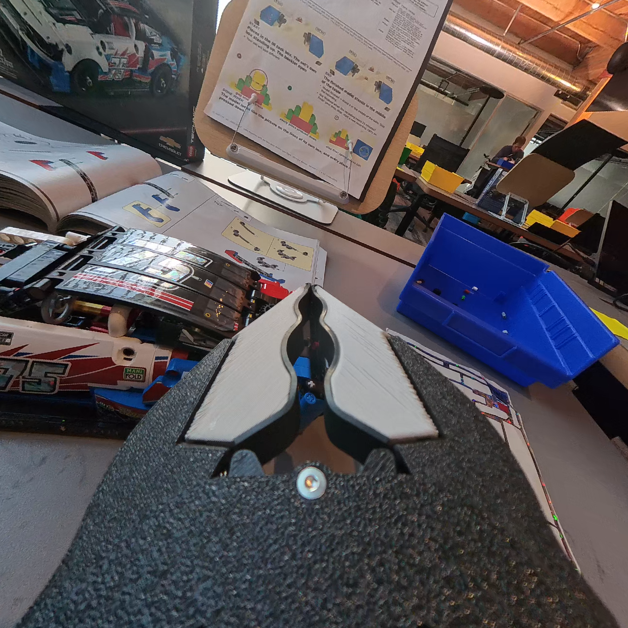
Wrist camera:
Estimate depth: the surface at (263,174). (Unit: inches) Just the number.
17.4

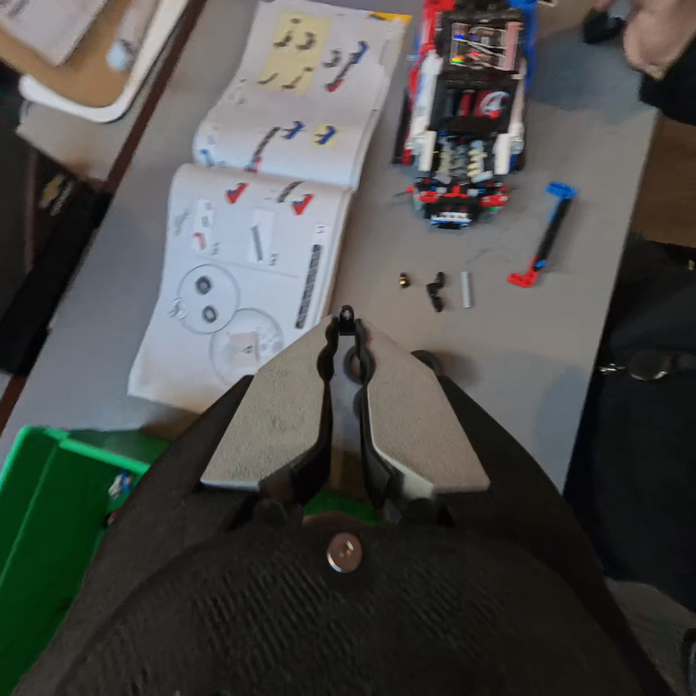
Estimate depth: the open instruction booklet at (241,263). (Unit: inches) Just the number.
12.3

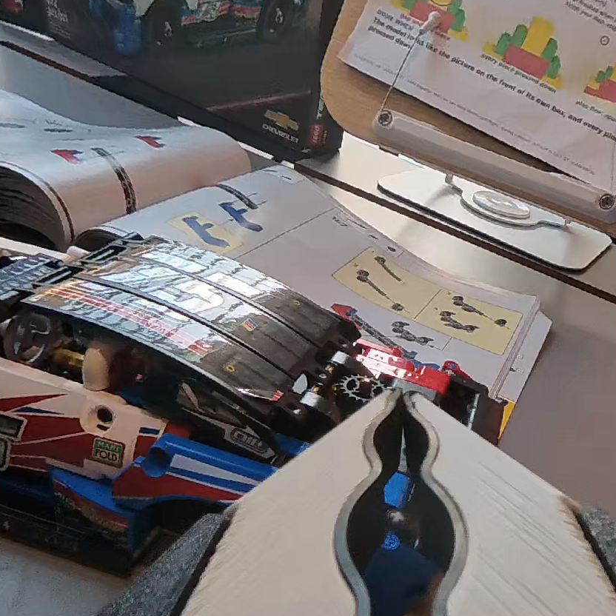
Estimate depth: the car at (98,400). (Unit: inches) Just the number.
7.9

